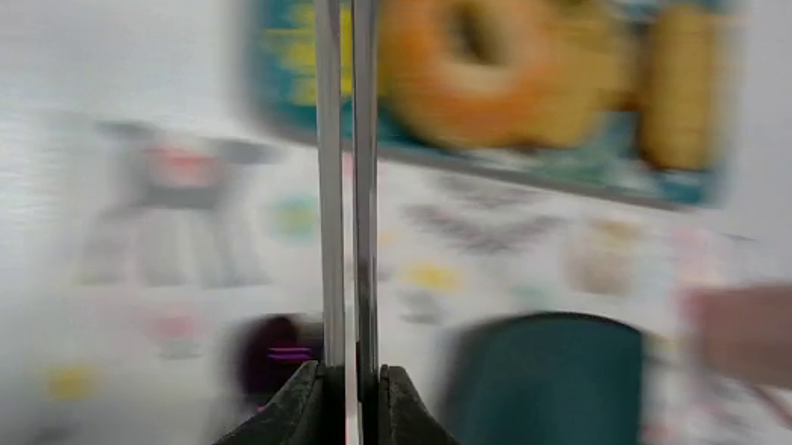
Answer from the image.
Is the pointing axis of your fingers within 1 in of the donut at pixel (467, 55)?
1. No 2. Yes
1
Can you tell how far the donut at pixel (467, 55) is from the camera?
1. 11.4 in 2. 20.5 in
1
